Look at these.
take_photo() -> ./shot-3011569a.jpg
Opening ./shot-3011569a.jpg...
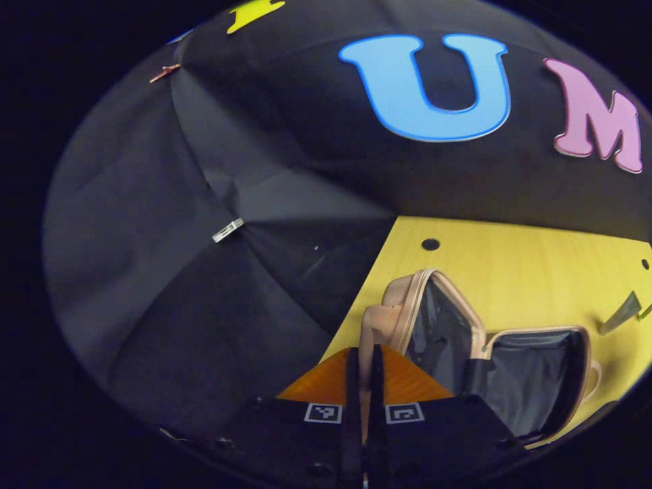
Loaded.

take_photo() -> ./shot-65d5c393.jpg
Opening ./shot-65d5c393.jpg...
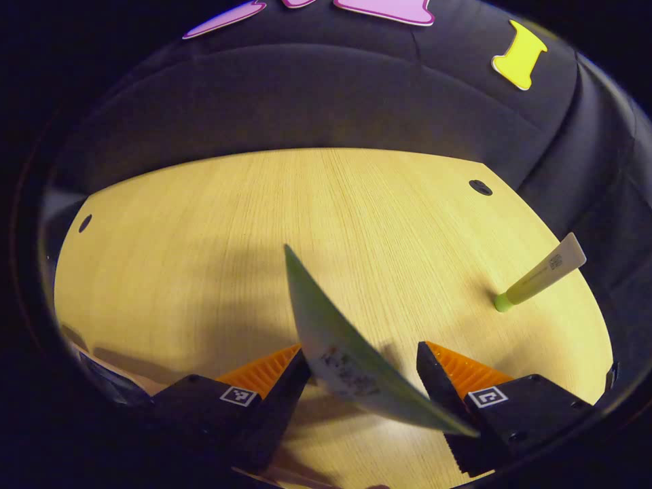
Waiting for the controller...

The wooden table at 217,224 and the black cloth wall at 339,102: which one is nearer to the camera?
the wooden table
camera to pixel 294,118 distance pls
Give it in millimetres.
315 millimeters
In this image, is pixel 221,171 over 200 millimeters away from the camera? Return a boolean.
true
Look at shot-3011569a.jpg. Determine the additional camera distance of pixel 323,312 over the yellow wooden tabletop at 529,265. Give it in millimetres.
292 millimeters
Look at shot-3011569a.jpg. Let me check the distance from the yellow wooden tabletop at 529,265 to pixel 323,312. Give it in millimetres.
638 millimeters
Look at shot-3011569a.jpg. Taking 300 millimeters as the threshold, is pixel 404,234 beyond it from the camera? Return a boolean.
true
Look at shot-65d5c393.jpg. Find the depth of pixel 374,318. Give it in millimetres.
182 millimeters
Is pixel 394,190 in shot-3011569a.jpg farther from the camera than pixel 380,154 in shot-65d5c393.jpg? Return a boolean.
true
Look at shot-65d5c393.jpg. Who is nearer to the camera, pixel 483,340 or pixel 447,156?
pixel 483,340
